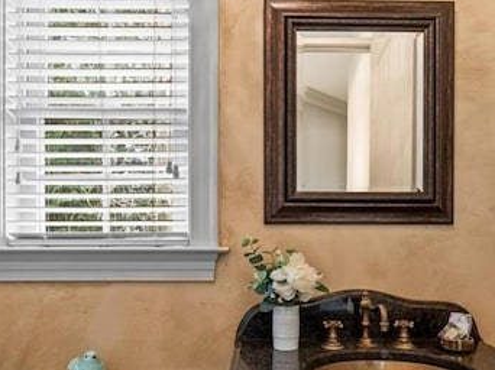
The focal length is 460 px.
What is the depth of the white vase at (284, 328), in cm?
128.6
